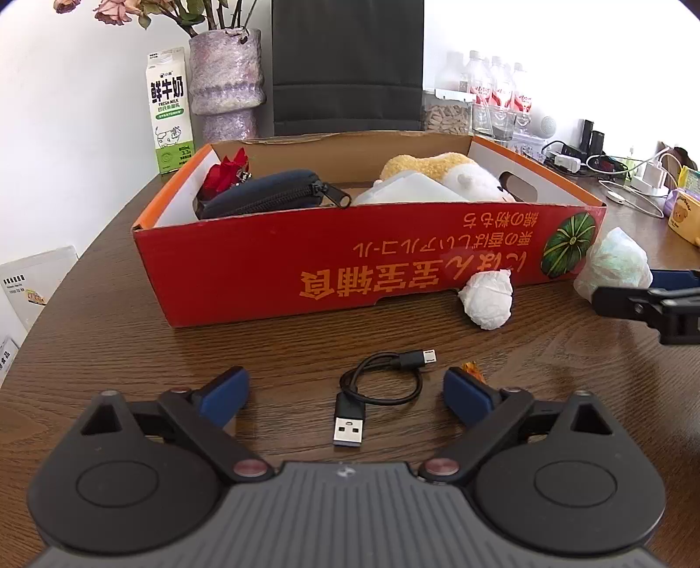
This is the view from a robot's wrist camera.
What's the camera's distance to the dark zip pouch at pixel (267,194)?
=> The dark zip pouch at pixel (267,194) sits about 16.0 centimetres away.
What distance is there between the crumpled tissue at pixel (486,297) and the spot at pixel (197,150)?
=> Roughly 56.4 centimetres in a straight line.
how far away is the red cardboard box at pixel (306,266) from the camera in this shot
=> 17.5 centimetres.
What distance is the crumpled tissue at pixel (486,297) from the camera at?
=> 18.7 centimetres.
